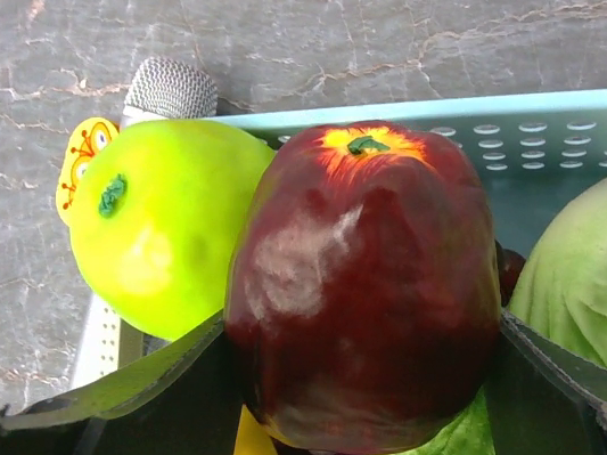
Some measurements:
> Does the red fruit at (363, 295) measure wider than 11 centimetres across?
Nope
